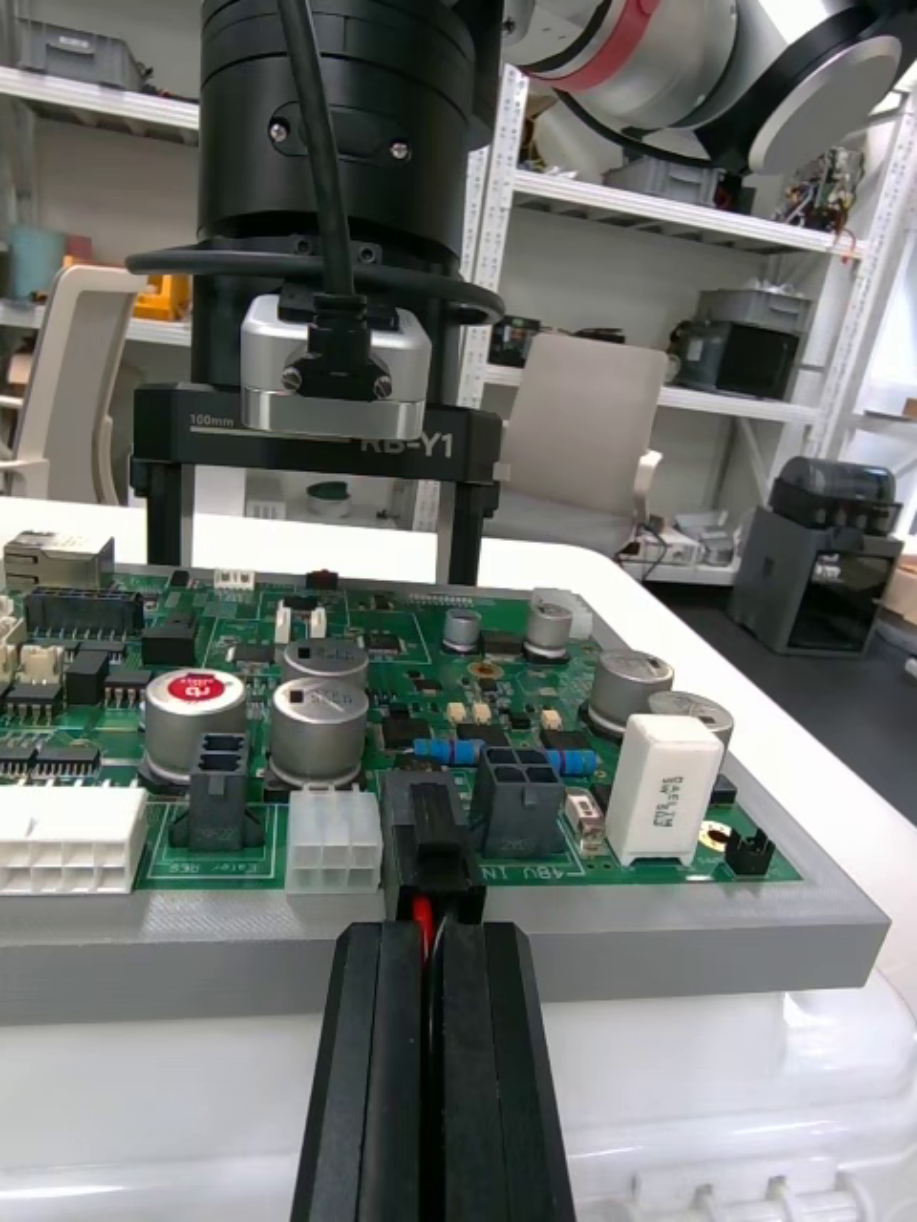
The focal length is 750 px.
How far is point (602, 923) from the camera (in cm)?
11.6
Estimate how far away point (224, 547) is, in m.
0.722
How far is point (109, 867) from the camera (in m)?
0.107
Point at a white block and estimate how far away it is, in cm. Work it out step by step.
Location: (663, 783)
Opposite edges: (648, 857), (680, 717)
Size in the image = √((680 − 648)² + (857 − 717)²) = 144 px
Real size ≈ 2.5 cm
Distance from the camera = focal length × real size / size in the image = 750 × 2.5 / 144 = 13.0 cm
